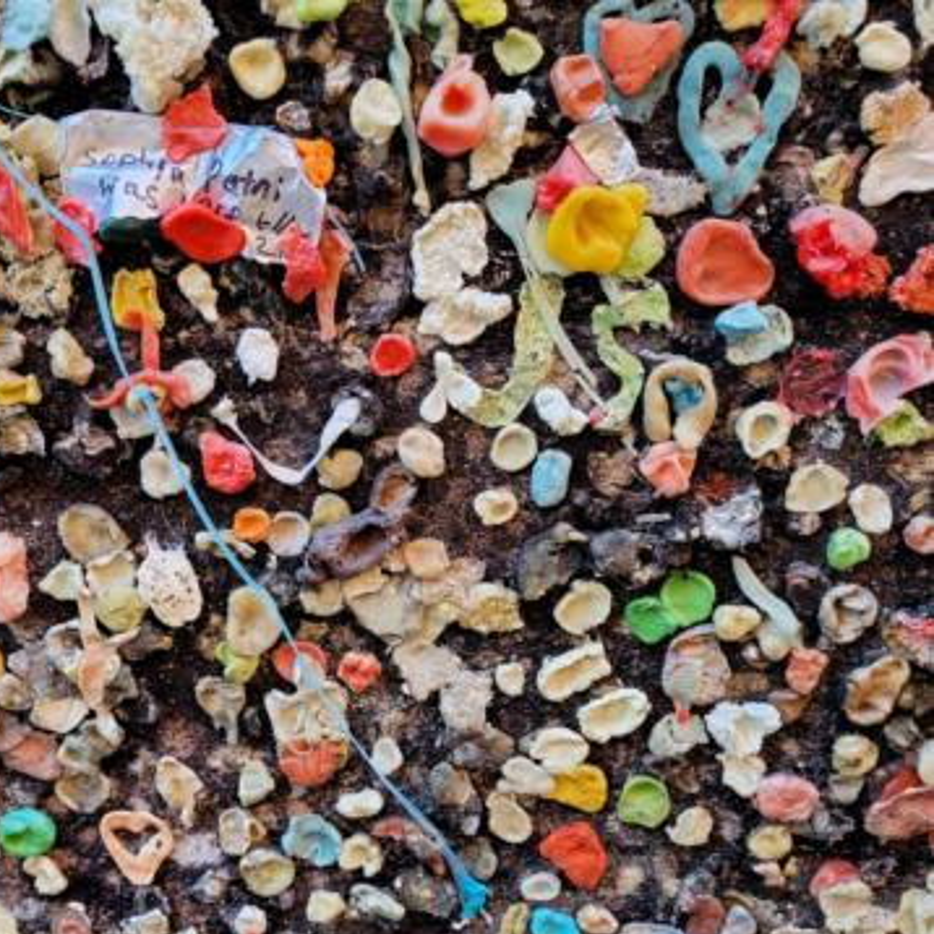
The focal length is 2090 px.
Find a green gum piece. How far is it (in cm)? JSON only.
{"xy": [541, 288], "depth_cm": 70.6}
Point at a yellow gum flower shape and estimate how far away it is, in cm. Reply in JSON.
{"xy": [596, 228], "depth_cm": 69.4}
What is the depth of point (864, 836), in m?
0.731
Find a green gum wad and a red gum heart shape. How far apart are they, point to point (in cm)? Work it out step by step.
Green gum wad: at (617, 353), depth ≈ 70.7 cm
Red gum heart shape: at (202, 233), depth ≈ 70.2 cm
Gap across the image ≈ 14.6 cm
Depth gap = 70.7 - 70.2 = 0.5 cm
Distance = sqrt(gap across the image^2 + depth gap^2) = sqrt(14.6^2 + 0.5^2) = 14.6 cm
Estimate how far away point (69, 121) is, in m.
0.704
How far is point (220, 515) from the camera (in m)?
0.728
